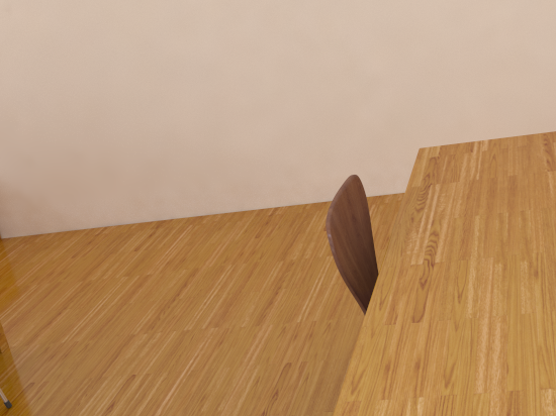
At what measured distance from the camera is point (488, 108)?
3.89 m

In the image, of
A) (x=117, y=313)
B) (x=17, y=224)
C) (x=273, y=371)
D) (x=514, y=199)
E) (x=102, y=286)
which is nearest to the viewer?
(x=514, y=199)

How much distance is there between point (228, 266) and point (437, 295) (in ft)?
6.94

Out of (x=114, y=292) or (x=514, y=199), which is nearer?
(x=514, y=199)

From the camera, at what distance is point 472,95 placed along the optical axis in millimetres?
3888

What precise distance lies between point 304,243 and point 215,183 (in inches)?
30.0

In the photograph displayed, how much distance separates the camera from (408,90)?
12.9ft

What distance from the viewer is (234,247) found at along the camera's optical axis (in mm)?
3883

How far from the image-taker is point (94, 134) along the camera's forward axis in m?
4.40

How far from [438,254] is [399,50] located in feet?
7.35

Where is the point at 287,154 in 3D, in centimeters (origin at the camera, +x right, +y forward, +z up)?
(5, 420, 25)

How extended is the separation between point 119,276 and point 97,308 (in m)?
0.31

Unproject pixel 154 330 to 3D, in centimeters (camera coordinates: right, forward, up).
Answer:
(-44, 324, -44)

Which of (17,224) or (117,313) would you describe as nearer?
(117,313)

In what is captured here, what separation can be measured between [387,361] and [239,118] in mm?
2849

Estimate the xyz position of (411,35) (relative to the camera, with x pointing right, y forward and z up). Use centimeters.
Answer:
(58, 386, 75)

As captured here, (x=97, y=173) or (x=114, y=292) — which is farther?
(x=97, y=173)

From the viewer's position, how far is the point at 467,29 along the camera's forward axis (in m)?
3.79

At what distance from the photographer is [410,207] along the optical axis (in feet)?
6.92

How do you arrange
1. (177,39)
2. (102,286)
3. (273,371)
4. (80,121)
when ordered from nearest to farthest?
(273,371)
(102,286)
(177,39)
(80,121)

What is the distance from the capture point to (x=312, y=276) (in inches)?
134

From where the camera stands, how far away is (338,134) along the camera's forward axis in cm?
410

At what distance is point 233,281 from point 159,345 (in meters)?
0.51
